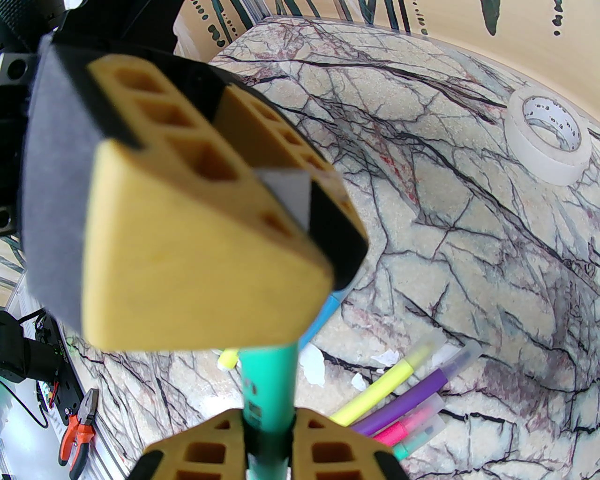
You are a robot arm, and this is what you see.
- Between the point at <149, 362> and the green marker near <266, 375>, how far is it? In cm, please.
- The green marker near <266, 375> and the point at <149, 362> sit about 29.5cm from each other.
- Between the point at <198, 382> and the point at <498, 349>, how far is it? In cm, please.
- The point at <498, 349> and the point at <198, 382> sit about 27.4cm from each other.
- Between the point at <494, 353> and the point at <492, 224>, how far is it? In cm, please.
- The point at <492, 224> and the point at <494, 353> sit about 11.3cm from each other.
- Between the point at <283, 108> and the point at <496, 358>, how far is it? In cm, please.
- The point at <496, 358> and the point at <283, 108> sit about 37.3cm from each other.
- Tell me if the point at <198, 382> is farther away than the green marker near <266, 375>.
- yes
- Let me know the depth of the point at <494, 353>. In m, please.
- The range from the camera to the point at <494, 353> is 0.188m.
